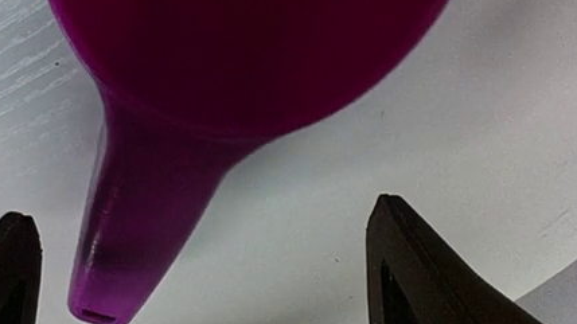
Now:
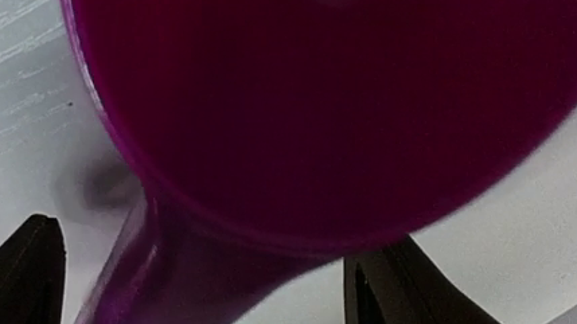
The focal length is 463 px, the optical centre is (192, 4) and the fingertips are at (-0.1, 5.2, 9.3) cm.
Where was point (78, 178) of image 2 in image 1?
[73, 137]
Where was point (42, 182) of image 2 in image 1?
[40, 139]
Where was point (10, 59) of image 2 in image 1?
[6, 28]
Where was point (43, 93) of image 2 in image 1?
[35, 55]
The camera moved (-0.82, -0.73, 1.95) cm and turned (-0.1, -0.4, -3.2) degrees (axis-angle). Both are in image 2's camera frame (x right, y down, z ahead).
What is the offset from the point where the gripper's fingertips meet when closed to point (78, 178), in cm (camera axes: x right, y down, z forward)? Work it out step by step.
In image 1: (73, 137)
Lens distortion: too large to triangulate
Depth by eye: about 9.4 cm
Right of the camera: about -2.5 cm
Down from the camera: about 3.8 cm
Offset = (right, down, depth) - fingertips = (-2.5, 3.8, 9.4) - (-0.1, 5.2, 9.3) = (-2.4, -1.4, 0.1) cm
Between the fingers? maybe
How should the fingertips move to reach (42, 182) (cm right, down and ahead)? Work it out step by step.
In image 1: (40, 139)
Lens distortion: too large to triangulate
Depth by eye: about 9.5 cm
Right of the camera: about -3.4 cm
Down from the camera: about 4.0 cm
Offset = (right, down, depth) - fingertips = (-3.4, 4.0, 9.5) - (-0.1, 5.2, 9.3) = (-3.3, -1.2, 0.2) cm
Between the fingers? maybe
